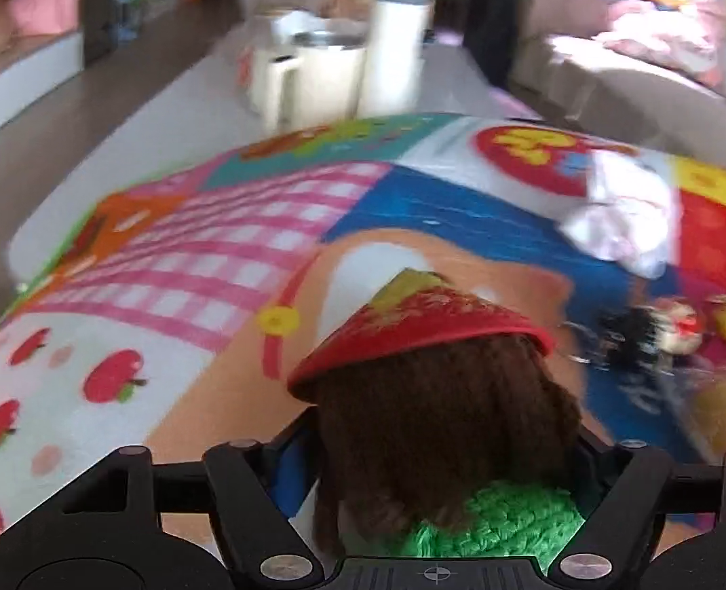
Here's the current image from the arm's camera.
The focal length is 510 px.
**Question:** i need the depth for the point at (33, 51)
**Answer:** 162.8 cm

**Question:** camera to the point at (323, 450) distance pls
**Answer:** 11.9 cm

**Question:** How far apart, point to point, are the point at (62, 163) and the point at (414, 123)?
**Answer:** 139.6 cm

**Question:** Would you say the point at (450, 275) or the point at (414, 123) is farther from the camera?
**Answer:** The point at (414, 123)

**Question:** The point at (242, 330) or the point at (62, 163): which one is nearer the camera?
**Answer:** The point at (242, 330)

